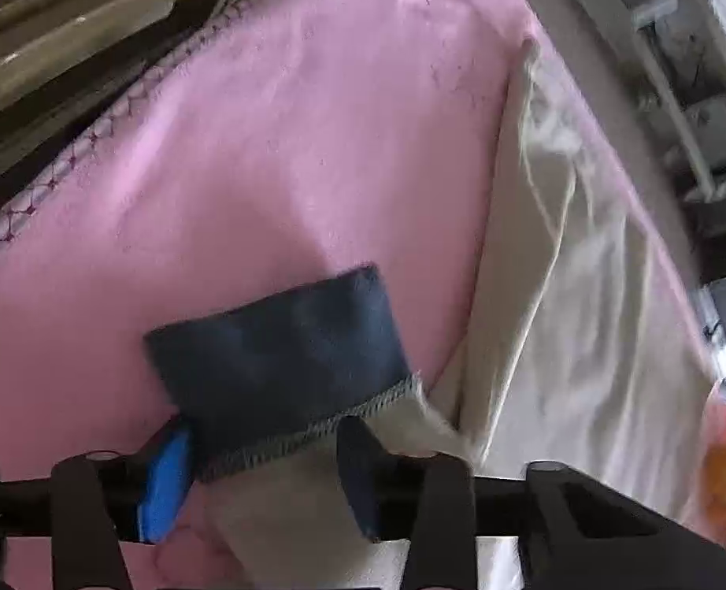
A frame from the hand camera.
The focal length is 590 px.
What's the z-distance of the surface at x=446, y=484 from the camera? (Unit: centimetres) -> 9.2 centimetres.
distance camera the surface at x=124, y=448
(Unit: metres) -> 0.117 metres.
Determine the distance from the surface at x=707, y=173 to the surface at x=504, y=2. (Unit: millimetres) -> 2085 millimetres.
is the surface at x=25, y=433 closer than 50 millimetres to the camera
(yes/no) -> No.
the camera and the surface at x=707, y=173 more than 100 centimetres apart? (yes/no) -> Yes.
